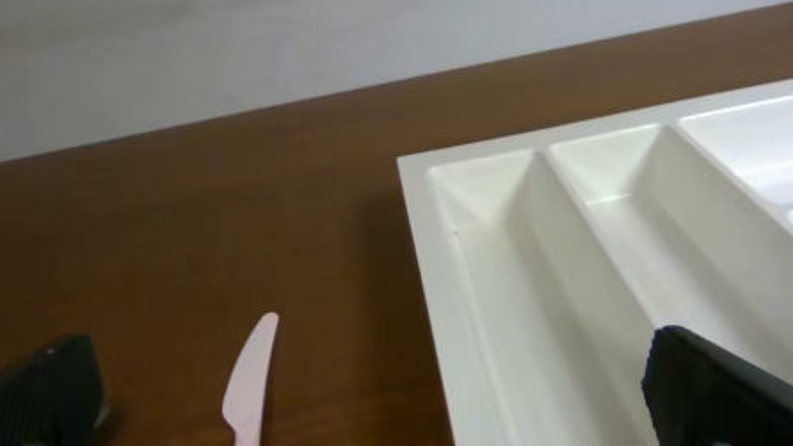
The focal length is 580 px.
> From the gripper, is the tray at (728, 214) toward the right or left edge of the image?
Right.
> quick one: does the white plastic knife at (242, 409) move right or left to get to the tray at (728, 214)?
Right.
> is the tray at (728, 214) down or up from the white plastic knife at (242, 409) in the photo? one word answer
Up.
